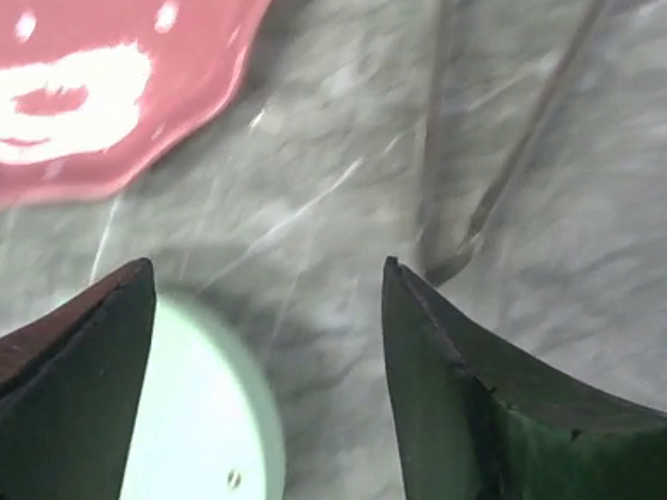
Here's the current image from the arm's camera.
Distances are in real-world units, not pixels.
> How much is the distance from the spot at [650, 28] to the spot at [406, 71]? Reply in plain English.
The estimated distance from the spot at [406, 71] to the spot at [650, 28] is 8.2 cm.
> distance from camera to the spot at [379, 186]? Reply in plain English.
From the lens, the spot at [379, 186] is about 24.5 cm away.
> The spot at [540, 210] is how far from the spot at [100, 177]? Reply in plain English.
The real-world distance between the spot at [100, 177] and the spot at [540, 210] is approximately 15.5 cm.
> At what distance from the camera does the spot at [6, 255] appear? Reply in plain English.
The z-distance from the camera to the spot at [6, 255] is 26.3 cm.
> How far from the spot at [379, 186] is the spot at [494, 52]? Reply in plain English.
A straight line from the spot at [494, 52] to the spot at [379, 186] would be 6.2 cm long.
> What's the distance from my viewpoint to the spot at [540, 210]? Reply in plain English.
In camera coordinates, the spot at [540, 210] has a depth of 24.0 cm.
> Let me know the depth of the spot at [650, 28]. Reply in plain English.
Looking through the camera, the spot at [650, 28] is about 22.9 cm away.
